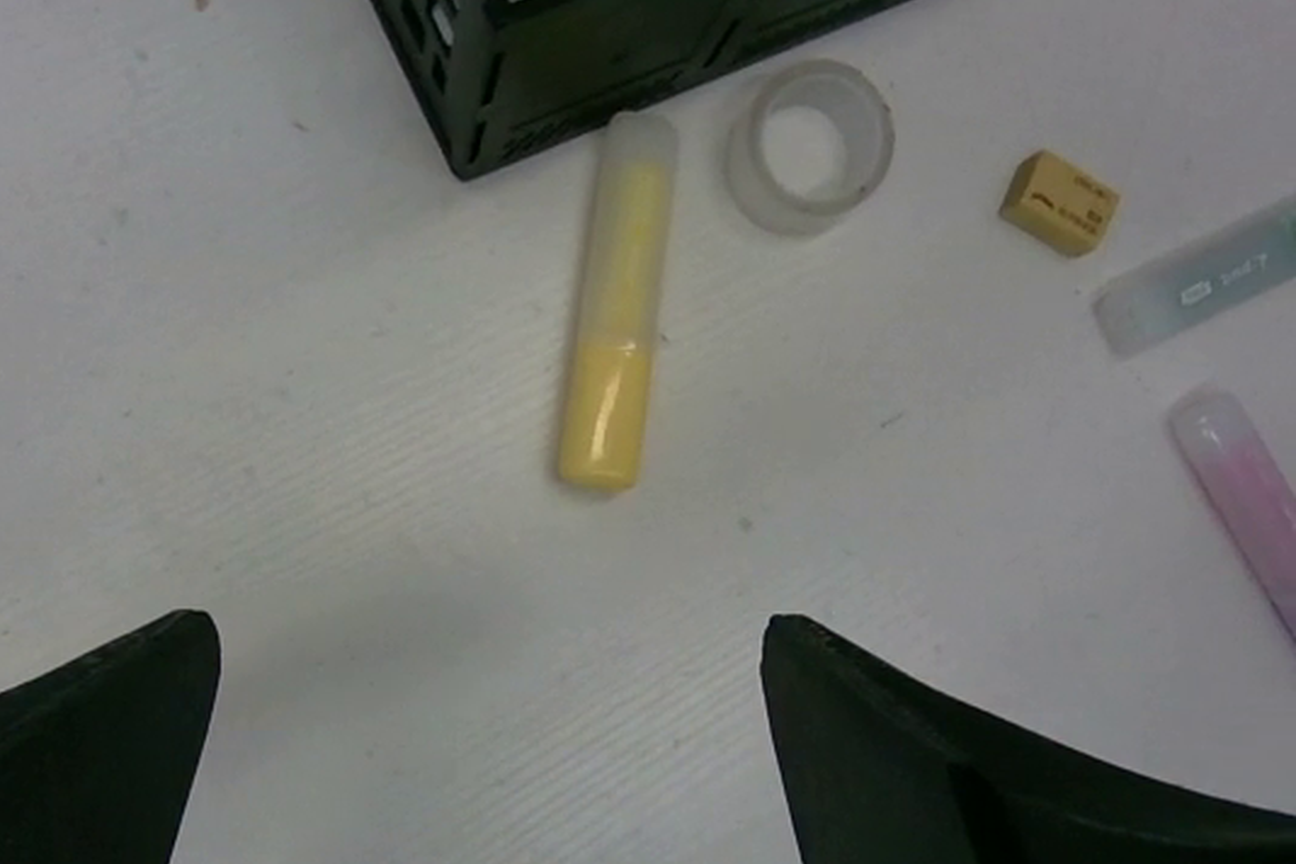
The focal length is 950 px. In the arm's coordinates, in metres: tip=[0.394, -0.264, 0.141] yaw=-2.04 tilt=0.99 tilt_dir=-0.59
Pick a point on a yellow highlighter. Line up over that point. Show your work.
Yellow highlighter: pixel (629, 226)
Where the gripper would land: (431, 627)
Offset right in the image ≈ 0.058 m
Offset up in the image ≈ 0.120 m
Image right, in the arm's axes = (cos(yaw), sin(yaw)) = (cos(-2.04), sin(-2.04)) = (-0.452, -0.892)
Image up, in the arm's axes = (-sin(yaw), cos(yaw)) = (0.892, -0.452)
Move = offset right × image right + offset up × image up = 0.058 × (-0.452, -0.892) + 0.120 × (0.892, -0.452) = (0.081, -0.106) m
Target = tip + move = (0.394, -0.264) + (0.081, -0.106) = (0.475, -0.370) m
Distance to move = √(0.081² + (-0.106)²) = 0.133 m
Lined up before moving (within 0.02 m)? 0.133 ≥ 0.02, so no
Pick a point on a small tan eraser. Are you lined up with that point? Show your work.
Small tan eraser: pixel (1056, 200)
Where the gripper would land: (431, 627)
Offset right in the image ≈ 0.206 m
Offset up in the image ≈ 0.140 m
Image right, in the arm's axes = (cos(yaw), sin(yaw)) = (cos(-2.04), sin(-2.04)) = (-0.452, -0.892)
Image up, in the arm's axes = (-sin(yaw), cos(yaw)) = (0.892, -0.452)
Move = offset right × image right + offset up × image up = 0.206 × (-0.452, -0.892) + 0.140 × (0.892, -0.452) = (0.032, -0.247) m
Target = tip + move = (0.394, -0.264) + (0.032, -0.247) = (0.426, -0.511) m
Distance to move = √(0.032² + (-0.247)²) = 0.249 m
Lined up (within 0.02 m)? 0.249 ≥ 0.02, so no
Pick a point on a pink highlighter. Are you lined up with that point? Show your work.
Pink highlighter: pixel (1224, 445)
Where the gripper would land: (431, 627)
Offset right in the image ≈ 0.269 m
Offset up in the image ≈ 0.059 m
Image right, in the arm's axes = (cos(yaw), sin(yaw)) = (cos(-2.04), sin(-2.04)) = (-0.452, -0.892)
Image up, in the arm's axes = (-sin(yaw), cos(yaw)) = (0.892, -0.452)
Move = offset right × image right + offset up × image up = 0.269 × (-0.452, -0.892) + 0.059 × (0.892, -0.452) = (-0.069, -0.267) m
Target = tip + move = (0.394, -0.264) + (-0.069, -0.267) = (0.325, -0.531) m
Distance to move = √((-0.069)² + (-0.267)²) = 0.276 m
Lined up (within 0.02 m)? 0.276 ≥ 0.02, so no
